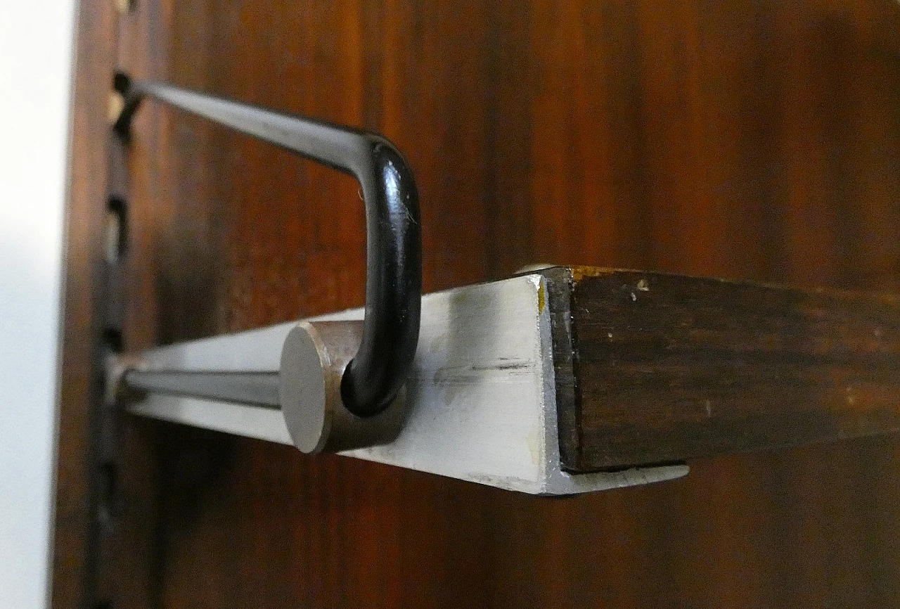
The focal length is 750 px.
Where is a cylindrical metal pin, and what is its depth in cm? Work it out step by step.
Location: (324, 390)
Endpoints: (299, 323), (352, 448)
Size in the image = √((352 - 299)² + (448 - 323)²) = 136 px
Real size ≈ 1.8 cm
Depth = focal length × real size / size in the image = 750 × 1.8 / 136 = 9.9 cm
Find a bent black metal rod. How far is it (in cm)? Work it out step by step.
Location: (381, 225)
Endpoints: (121, 74), (416, 344)
Size in the image = √((416 - 121)² + (344 - 74)²) = 400 px
Real size ≈ 4.9 cm
Depth = focal length × real size / size in the image = 750 × 4.9 / 400 = 9.2 cm
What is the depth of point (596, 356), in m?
0.09
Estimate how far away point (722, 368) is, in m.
0.10
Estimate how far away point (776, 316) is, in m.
0.11
